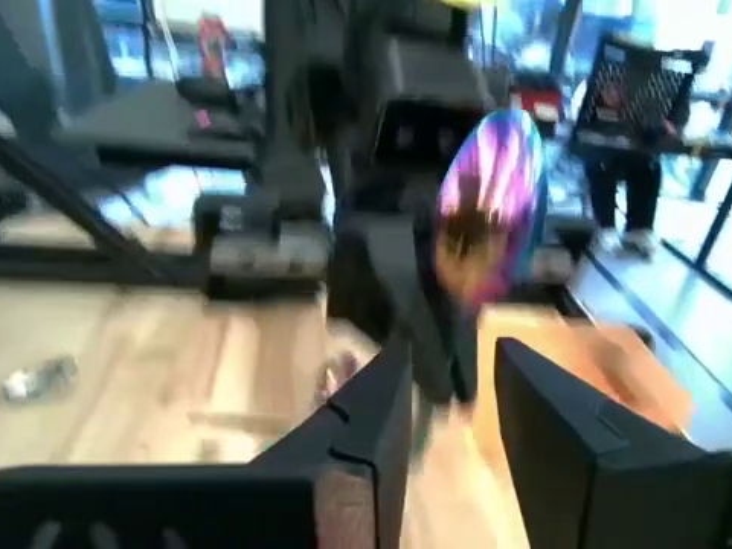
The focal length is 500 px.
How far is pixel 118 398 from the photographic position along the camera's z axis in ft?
1.451

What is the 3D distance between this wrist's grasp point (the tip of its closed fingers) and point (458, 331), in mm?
76

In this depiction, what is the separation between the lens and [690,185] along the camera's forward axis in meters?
3.522

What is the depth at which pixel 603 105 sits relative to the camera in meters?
1.982

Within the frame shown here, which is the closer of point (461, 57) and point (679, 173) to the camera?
point (461, 57)

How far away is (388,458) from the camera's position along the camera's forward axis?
6.5 cm

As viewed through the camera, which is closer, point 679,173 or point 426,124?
point 426,124

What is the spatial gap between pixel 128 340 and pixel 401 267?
0.408m

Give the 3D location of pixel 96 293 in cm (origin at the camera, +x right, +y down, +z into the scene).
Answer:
(-29.8, 2.1, 57.7)

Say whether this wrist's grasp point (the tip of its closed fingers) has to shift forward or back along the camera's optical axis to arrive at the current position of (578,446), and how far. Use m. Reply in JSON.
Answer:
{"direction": "back", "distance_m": 0.046}

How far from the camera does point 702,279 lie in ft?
9.065

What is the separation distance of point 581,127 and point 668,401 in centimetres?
190.4

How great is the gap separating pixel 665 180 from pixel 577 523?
4056 mm

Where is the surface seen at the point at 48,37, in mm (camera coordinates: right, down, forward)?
(-1180, -885, 1942)

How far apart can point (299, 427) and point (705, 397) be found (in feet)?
7.482

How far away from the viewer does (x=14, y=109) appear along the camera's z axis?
180.3 cm

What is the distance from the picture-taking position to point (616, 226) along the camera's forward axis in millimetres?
3149

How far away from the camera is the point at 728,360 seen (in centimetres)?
207.4

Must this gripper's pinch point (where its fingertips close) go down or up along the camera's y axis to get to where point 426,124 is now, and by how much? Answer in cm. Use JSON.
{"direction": "up", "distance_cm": 8.1}

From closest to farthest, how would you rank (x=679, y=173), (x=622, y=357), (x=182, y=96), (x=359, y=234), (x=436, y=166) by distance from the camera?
1. (x=359, y=234)
2. (x=436, y=166)
3. (x=622, y=357)
4. (x=182, y=96)
5. (x=679, y=173)

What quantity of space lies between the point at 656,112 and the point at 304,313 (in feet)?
6.795

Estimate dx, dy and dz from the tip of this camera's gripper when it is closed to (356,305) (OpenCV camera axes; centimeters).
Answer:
(-2.4, -0.5, 10.9)

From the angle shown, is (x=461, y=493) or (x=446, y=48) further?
(x=461, y=493)

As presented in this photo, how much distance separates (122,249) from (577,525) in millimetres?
585

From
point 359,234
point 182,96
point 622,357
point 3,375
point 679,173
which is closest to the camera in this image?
point 359,234

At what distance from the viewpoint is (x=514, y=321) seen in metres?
0.491

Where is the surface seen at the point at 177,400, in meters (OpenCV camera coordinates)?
(-0.163, 0.110, 0.446)
